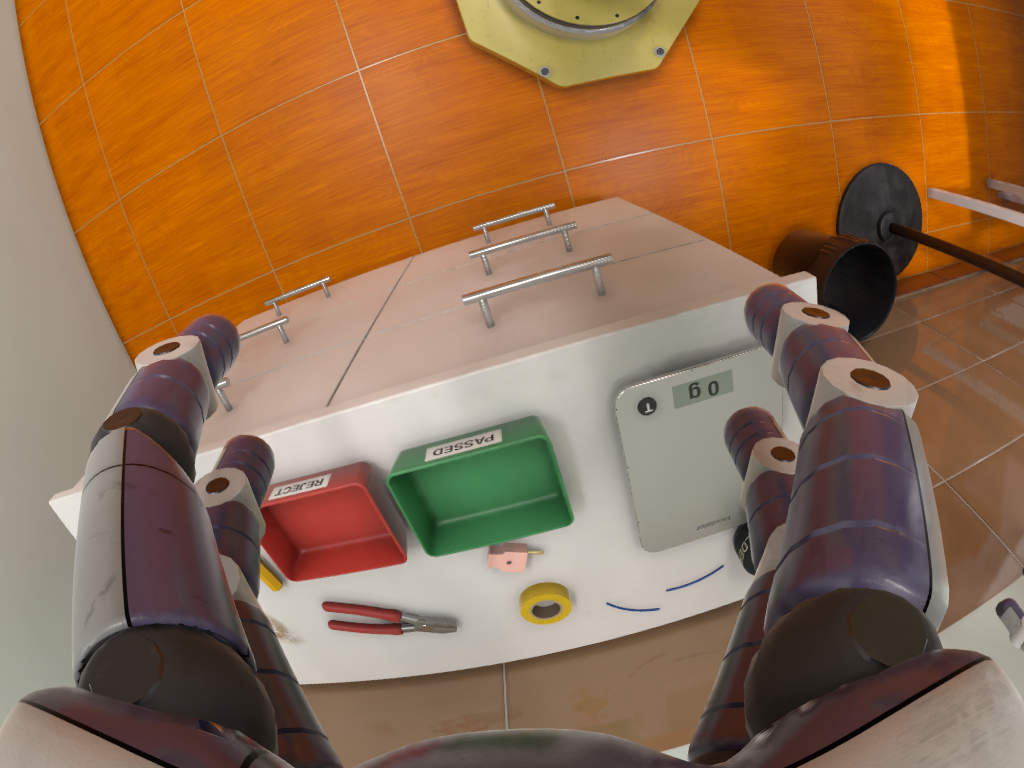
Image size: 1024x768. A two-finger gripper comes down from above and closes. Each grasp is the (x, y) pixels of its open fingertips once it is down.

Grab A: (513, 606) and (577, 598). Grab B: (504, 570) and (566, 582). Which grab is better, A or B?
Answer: A

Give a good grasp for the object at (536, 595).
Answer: [[510, 603], [578, 594]]

